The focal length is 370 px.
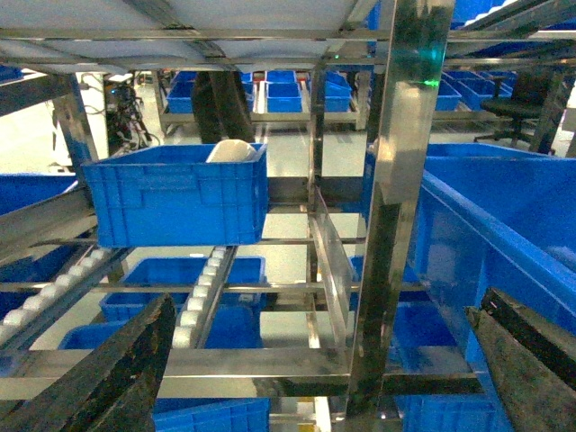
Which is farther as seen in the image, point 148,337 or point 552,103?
point 552,103

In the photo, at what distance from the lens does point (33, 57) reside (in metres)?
0.647

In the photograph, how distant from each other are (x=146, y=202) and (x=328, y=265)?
13.88 inches

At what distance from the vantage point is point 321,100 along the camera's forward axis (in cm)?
97.2

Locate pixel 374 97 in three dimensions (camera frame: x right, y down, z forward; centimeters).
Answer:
(5.8, -9.5, 27.1)

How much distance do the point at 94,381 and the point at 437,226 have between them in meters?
0.448

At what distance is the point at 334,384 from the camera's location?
1.324 feet

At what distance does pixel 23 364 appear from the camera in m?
0.419

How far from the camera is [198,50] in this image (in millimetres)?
596

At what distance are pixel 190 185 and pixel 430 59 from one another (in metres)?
0.505

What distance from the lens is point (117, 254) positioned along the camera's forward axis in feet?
2.399

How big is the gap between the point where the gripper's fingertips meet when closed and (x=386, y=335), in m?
0.290

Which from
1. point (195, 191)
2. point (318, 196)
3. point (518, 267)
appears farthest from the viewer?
point (318, 196)

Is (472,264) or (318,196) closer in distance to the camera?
(472,264)

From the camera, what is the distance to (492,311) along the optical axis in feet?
0.314

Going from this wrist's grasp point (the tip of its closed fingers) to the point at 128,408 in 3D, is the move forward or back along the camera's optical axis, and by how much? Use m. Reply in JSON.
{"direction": "back", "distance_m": 0.024}

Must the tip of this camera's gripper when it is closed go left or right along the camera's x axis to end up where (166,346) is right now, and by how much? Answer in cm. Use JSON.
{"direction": "left", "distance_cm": 4.2}

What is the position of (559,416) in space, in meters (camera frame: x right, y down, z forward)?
(0.054, 0.039, 0.075)

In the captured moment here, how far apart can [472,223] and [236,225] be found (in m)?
0.447

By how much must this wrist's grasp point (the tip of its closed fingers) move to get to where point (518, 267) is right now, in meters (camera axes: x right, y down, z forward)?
(0.160, 0.010, 0.176)

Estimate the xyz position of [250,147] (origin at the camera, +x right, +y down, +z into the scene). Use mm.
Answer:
(-121, -205, 959)

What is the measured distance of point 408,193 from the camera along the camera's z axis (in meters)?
0.290

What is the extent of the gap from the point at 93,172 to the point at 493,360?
0.707 meters

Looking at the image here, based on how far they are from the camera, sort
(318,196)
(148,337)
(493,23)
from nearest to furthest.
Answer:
(148,337) < (493,23) < (318,196)

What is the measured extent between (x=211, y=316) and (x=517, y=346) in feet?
1.671

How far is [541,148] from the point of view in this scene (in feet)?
3.379

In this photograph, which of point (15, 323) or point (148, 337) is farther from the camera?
point (15, 323)
